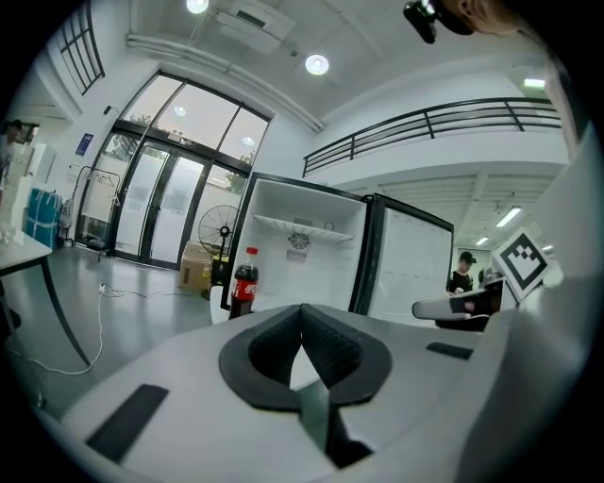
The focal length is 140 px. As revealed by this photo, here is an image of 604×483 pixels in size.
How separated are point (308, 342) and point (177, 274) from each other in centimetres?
329.6

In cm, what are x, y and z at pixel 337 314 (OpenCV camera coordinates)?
(2.5, 5.3, 9.0)

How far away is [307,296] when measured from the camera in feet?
1.99

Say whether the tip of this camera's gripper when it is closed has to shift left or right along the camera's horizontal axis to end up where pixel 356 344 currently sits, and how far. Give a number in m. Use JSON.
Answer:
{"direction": "right", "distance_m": 0.019}

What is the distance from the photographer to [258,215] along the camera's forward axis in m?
0.51

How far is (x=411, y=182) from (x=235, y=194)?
12.510 ft

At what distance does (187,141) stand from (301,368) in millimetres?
3943

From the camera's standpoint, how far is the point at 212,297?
518 mm

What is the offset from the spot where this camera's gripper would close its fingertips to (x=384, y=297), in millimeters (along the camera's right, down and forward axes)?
(248, 130, 267)

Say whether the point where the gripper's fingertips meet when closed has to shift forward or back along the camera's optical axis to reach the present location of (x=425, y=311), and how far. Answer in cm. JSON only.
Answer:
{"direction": "forward", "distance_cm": 2.0}

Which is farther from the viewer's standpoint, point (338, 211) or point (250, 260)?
point (338, 211)

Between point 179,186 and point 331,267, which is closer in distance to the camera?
point 331,267

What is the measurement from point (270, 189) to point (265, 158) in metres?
3.38

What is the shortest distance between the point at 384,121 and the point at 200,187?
4.08m

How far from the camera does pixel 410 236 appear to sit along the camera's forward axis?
410 millimetres

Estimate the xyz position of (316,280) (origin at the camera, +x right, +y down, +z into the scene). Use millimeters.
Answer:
(73, 194, 621)

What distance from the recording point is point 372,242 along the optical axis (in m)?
0.40

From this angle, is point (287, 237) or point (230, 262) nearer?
point (230, 262)

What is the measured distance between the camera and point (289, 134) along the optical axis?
354.3 centimetres

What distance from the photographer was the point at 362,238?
44.6 centimetres

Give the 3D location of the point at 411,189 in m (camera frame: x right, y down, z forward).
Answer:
(2.325, -1.021, 2.470)

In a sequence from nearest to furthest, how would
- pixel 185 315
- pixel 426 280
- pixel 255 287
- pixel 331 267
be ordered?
1. pixel 255 287
2. pixel 426 280
3. pixel 331 267
4. pixel 185 315

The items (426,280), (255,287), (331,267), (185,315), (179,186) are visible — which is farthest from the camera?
(179,186)

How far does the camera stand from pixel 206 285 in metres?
2.11

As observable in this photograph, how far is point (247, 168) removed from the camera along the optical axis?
3184mm

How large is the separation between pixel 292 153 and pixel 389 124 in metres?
2.53

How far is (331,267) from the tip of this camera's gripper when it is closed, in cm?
54.6
